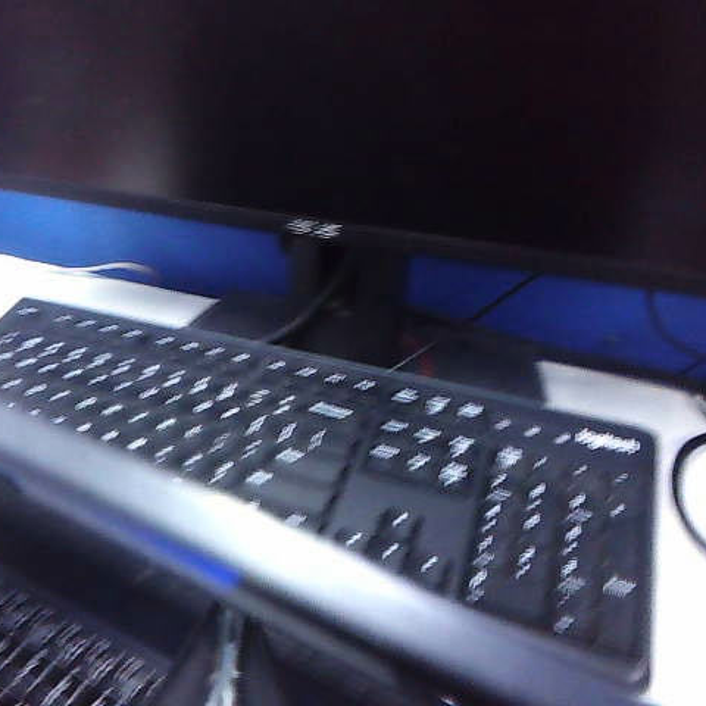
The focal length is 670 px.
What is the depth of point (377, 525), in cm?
33.5
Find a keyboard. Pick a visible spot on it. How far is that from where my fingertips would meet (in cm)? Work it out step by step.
Where the fingertips would meet: pixel (231, 611), depth ≈ 9.6 cm
Keyboard: pixel (506, 503), depth ≈ 34.0 cm
Forward = object depth − fingertip depth = 34.0 − 9.6 = 24.4 cm
Right of the fingertips ≈ 11.7 cm
Down from the fingertips ≈ 4.0 cm
Straight-line distance = √(forward² + right² + down²) = √(24.4² + 11.7² + 4.0²) = 27.4 cm
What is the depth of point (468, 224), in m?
0.32
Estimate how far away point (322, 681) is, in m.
0.27
